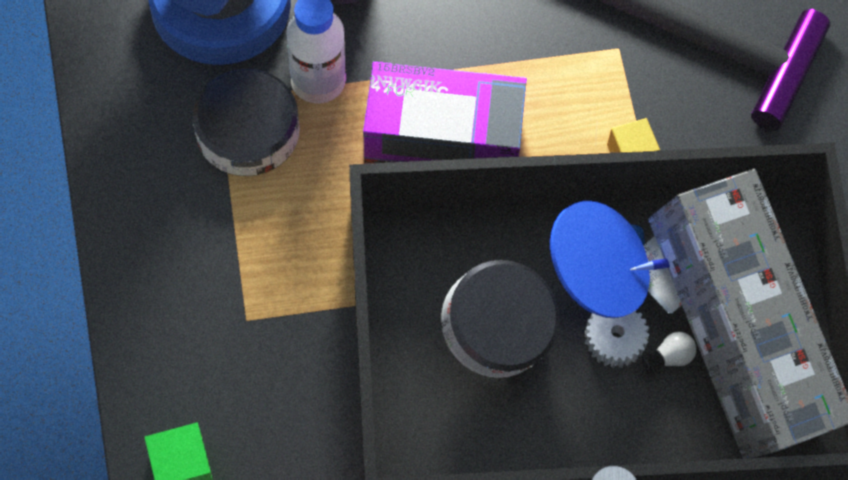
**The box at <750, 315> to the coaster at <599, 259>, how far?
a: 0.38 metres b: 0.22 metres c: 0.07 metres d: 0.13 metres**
d: 0.13 metres

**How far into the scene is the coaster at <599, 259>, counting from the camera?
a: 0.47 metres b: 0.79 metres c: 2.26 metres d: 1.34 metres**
d: 1.34 metres

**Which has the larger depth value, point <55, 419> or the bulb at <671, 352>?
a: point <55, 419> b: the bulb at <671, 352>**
a: point <55, 419>

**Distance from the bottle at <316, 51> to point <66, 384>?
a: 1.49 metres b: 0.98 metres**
b: 0.98 metres

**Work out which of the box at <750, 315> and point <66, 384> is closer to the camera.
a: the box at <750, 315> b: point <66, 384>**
a: the box at <750, 315>

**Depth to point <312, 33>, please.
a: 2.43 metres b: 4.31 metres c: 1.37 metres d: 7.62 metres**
c: 1.37 metres

